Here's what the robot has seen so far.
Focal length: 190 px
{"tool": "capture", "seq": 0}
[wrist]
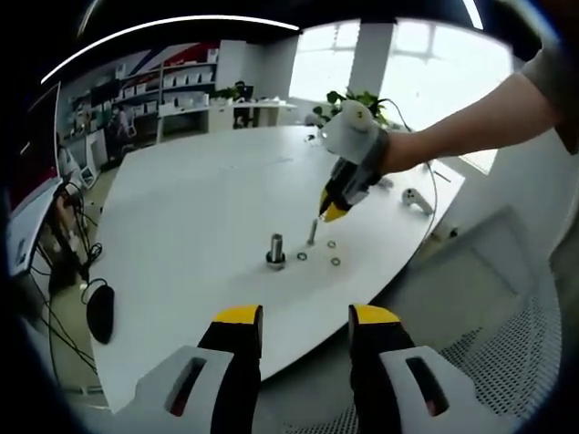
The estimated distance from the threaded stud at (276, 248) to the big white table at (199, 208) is 263 millimetres.
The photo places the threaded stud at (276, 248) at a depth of 321 millimetres.
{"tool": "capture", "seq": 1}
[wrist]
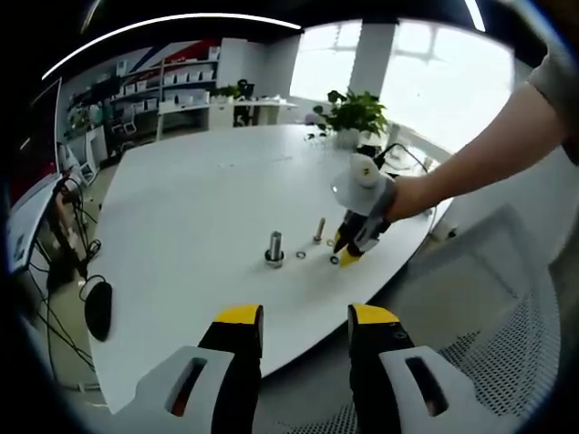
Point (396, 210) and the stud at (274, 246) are 202 millimetres apart.
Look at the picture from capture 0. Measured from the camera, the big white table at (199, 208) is 459 millimetres away.
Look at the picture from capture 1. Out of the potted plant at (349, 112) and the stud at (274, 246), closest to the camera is the stud.
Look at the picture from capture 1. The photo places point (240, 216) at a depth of 443 millimetres.
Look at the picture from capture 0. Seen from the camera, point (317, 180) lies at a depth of 648 millimetres.
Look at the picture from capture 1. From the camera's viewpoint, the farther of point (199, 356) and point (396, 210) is point (396, 210).
